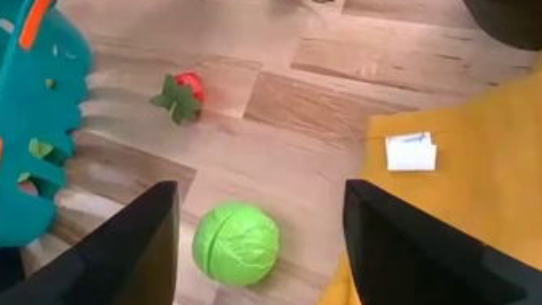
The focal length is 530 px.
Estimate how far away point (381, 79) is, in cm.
33.5
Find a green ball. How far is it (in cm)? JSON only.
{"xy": [237, 233], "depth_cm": 29.9}
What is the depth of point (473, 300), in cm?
6.1
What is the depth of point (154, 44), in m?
0.446
